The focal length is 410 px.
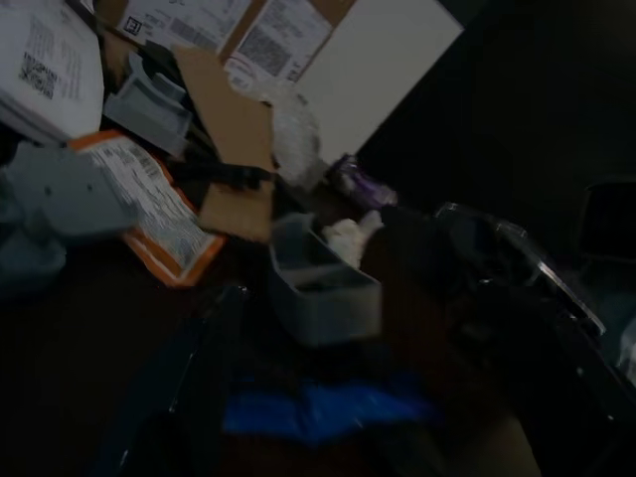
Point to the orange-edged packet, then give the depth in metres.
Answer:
[159, 208], 0.216 metres

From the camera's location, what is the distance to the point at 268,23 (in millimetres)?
419

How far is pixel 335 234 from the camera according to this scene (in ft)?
1.145

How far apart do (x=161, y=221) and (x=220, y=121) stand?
0.363 ft

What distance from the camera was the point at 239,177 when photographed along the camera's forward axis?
0.847 ft

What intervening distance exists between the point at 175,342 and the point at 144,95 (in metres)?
0.251

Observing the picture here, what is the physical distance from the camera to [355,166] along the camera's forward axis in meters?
0.588

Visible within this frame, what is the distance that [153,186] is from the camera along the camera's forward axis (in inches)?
8.81

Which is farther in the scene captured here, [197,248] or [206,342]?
[197,248]

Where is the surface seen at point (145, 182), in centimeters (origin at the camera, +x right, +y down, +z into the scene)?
(-9.9, -3.0, 22.0)

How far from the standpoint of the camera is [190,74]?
307mm

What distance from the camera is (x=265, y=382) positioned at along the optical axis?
188mm

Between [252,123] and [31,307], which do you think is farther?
[252,123]

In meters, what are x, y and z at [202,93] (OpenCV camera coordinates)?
(-0.092, -0.106, 0.300)

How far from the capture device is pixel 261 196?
27.2 cm

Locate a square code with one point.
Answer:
[41, 73]

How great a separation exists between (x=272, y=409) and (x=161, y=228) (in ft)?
0.347

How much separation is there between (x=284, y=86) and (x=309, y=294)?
0.250m

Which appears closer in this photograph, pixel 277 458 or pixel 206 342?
pixel 206 342
